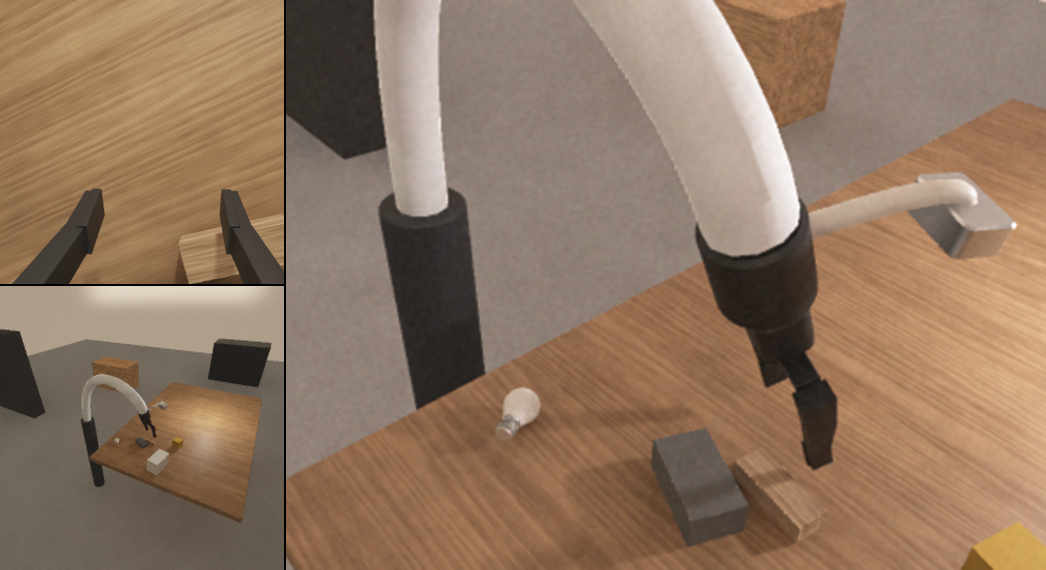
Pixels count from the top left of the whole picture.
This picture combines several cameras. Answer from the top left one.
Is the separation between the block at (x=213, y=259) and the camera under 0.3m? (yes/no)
Yes
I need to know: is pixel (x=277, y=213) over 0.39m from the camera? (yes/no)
No
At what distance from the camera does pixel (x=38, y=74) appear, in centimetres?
22.6cm
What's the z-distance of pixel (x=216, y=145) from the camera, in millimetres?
198mm
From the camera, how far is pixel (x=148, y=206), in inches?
8.4in
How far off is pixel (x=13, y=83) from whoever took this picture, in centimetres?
23.1cm
